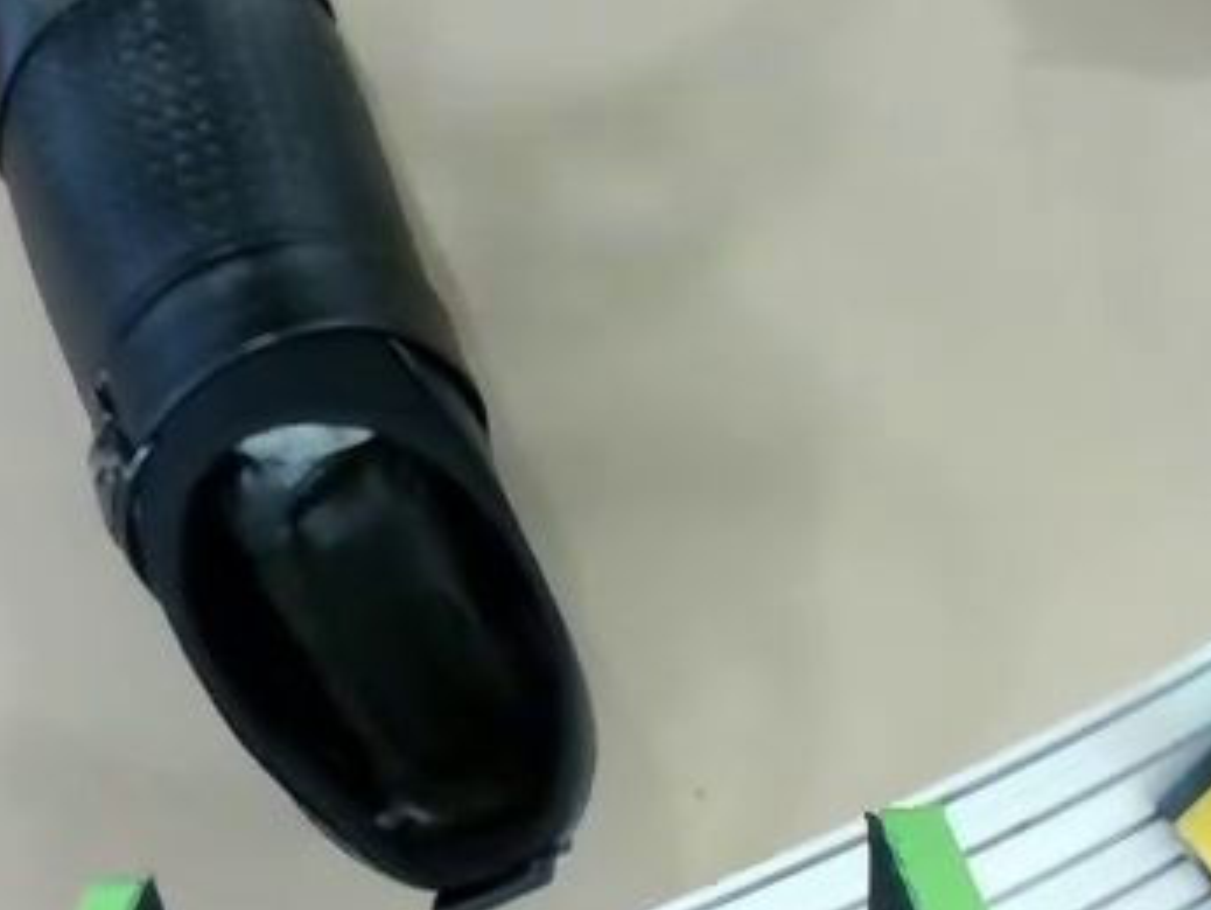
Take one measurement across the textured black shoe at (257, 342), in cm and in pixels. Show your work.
True size ≈ 7.2 cm
Endpoints: (89, 408), (425, 278)
Apparent size = √((425 - 89)² + (408 - 278)²) = 360 px
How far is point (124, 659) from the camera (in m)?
0.324
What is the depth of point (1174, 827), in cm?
49.5
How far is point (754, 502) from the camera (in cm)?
32.7
